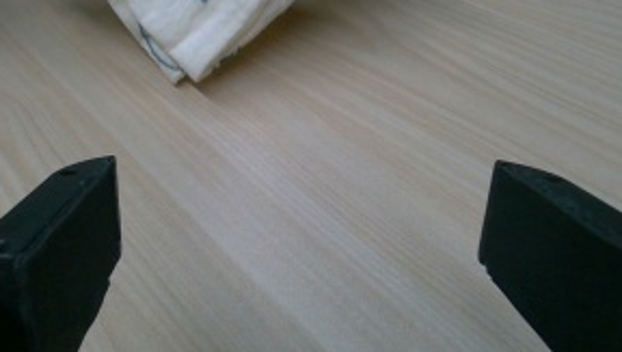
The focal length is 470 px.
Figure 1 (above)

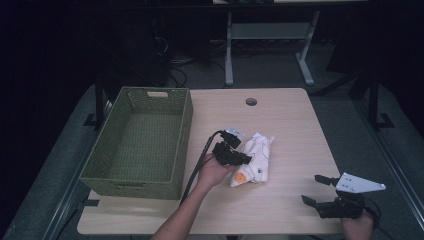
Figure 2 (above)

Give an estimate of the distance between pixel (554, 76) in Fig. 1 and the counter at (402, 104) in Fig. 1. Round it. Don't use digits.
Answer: Eight centimetres.
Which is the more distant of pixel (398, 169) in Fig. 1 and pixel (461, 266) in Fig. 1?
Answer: Pixel (398, 169) in Fig. 1.
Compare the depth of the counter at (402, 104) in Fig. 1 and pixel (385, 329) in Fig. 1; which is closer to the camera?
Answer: Pixel (385, 329) in Fig. 1.
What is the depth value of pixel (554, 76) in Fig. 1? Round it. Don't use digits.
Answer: Twenty-four centimetres.
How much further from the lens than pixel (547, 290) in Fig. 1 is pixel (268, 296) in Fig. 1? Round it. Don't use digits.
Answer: Seven centimetres.
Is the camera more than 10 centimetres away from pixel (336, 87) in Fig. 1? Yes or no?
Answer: Yes.
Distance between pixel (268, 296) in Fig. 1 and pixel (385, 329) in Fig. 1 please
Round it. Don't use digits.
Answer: Four centimetres.
